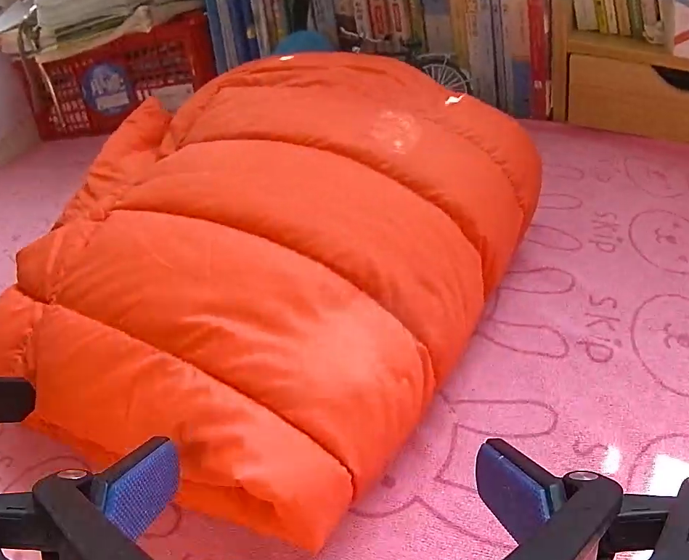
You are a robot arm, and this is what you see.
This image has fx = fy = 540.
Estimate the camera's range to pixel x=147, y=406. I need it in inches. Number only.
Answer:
6.7
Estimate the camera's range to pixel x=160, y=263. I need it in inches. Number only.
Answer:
7.9
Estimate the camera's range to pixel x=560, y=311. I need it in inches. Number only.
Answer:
11.0
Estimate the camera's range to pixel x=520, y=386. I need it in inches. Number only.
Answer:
9.5
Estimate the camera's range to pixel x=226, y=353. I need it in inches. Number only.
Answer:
6.9
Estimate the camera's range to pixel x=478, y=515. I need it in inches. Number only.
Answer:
7.6
